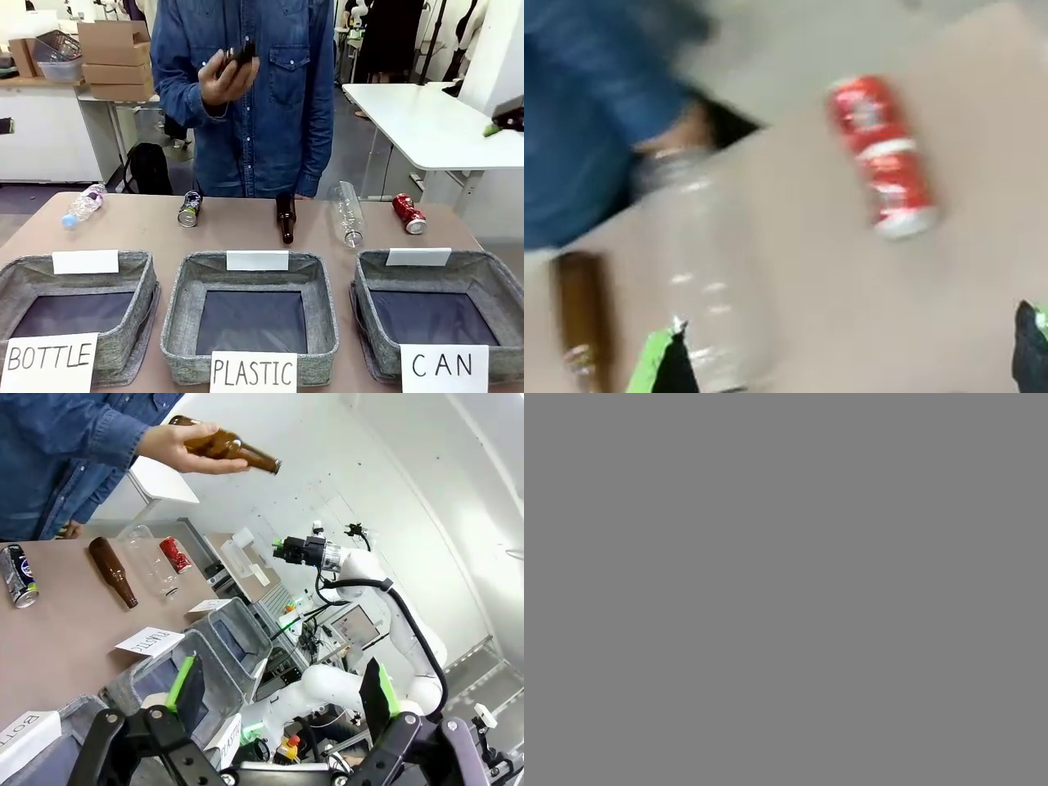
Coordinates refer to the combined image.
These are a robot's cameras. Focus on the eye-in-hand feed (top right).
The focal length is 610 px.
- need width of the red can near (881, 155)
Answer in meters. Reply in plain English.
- 0.041 m wide.
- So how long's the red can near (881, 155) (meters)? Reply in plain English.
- Around 0.073 m long.
